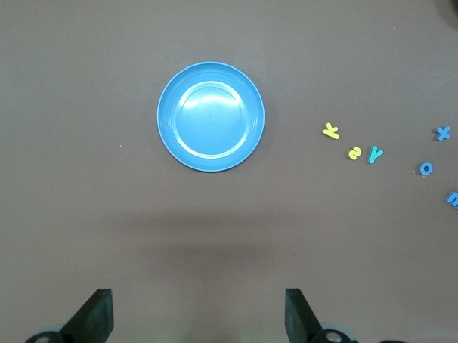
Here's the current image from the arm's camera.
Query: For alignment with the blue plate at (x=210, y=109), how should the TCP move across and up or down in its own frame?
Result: 6 millimetres to the left / 169 millimetres up
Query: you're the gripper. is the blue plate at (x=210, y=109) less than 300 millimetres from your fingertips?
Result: no
